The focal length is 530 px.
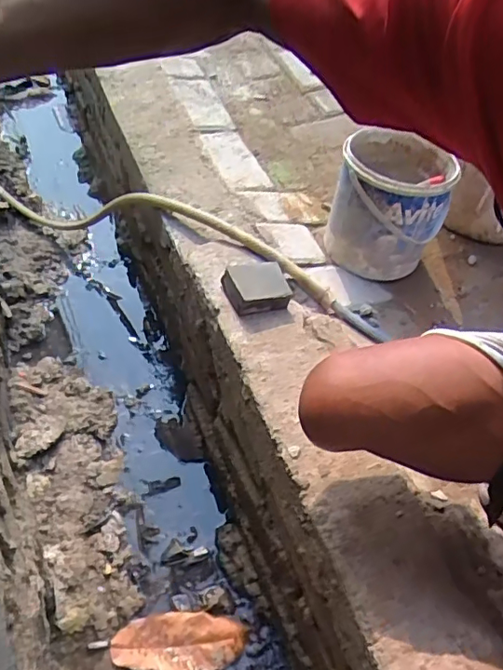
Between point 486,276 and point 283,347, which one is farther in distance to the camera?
point 486,276

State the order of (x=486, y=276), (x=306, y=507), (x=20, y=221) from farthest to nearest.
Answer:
1. (x=20, y=221)
2. (x=486, y=276)
3. (x=306, y=507)

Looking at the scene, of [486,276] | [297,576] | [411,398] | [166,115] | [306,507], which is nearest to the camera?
[411,398]

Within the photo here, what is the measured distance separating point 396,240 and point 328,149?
0.376m

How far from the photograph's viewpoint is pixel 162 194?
3.074ft

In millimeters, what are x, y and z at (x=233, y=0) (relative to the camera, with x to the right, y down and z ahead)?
(-12, -223, 356)

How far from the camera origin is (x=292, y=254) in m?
0.889

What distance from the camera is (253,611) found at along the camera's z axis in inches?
34.28

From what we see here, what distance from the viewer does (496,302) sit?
3.006 ft

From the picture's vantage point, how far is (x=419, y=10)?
10.92 inches

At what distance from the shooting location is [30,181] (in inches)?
56.72

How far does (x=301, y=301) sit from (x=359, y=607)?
43.9 centimetres

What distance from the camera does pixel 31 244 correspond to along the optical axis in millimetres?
1303

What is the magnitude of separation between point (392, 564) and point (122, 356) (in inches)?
29.77

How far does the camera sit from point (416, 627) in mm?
540

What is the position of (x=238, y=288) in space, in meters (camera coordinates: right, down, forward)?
(-0.018, -0.067, 0.759)

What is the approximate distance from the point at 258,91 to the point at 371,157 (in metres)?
0.441

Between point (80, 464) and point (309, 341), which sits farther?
point (80, 464)

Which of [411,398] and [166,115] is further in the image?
[166,115]

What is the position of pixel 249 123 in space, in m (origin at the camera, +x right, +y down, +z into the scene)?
(-0.005, -0.452, 1.138)

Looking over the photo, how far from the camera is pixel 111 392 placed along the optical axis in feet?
3.603

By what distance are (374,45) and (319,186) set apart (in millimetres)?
761

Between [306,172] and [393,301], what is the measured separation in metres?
0.345
